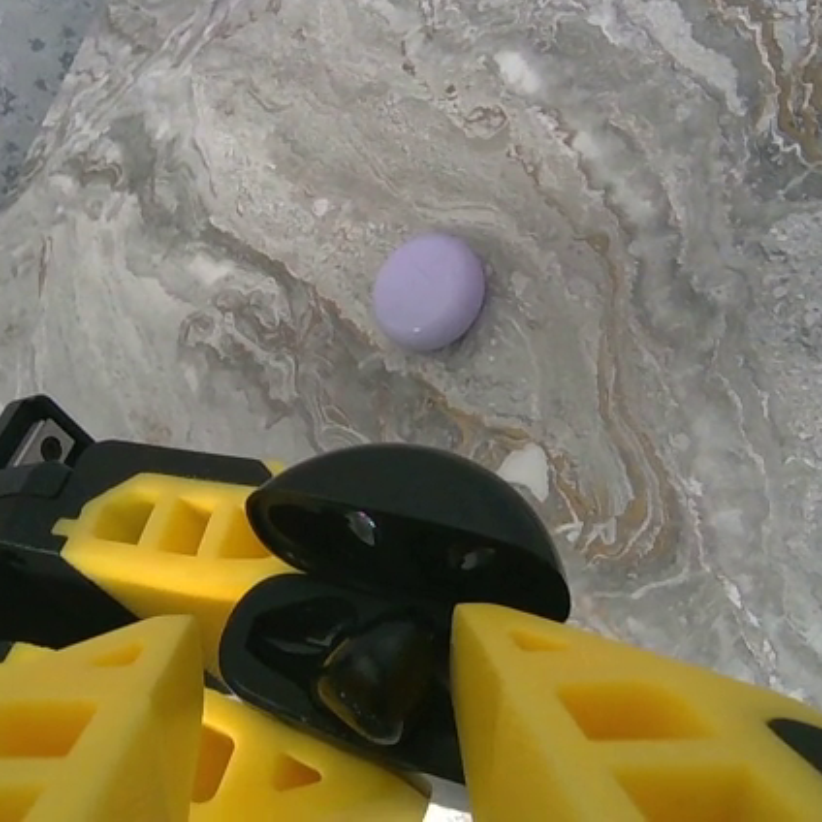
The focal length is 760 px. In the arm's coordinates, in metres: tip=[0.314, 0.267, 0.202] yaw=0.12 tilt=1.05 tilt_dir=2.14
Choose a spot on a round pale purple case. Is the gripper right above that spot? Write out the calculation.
Round pale purple case: pixel (433, 284)
Spot straight below the gripper: (344, 646)
Error right in the picture: about -0.062 m (as if seen from straight overhead; perspective puts the point's pixel right of the landing spot)
Error up in the picture: about 0.152 m
Picture right, in the arm's axes = (cos(yaw), sin(yaw)) = (cos(0.12), sin(0.12)) = (0.993, 0.120)
Picture up, in the arm's axes = (-sin(yaw), cos(yaw)) = (-0.120, 0.993)
Move = error right * picture right + error up * picture up = -0.062 * (0.993, 0.120) + 0.152 * (-0.120, 0.993) = (-0.080, 0.143) m
New position = tip + move = (0.314, 0.267) + (-0.080, 0.143) = (0.234, 0.410) m
Distance to move = sqrt((-0.080)^2 + 0.143^2) = 0.164 m
Lined up (within 0.02 m)? 0.164 >= 0.02, so no
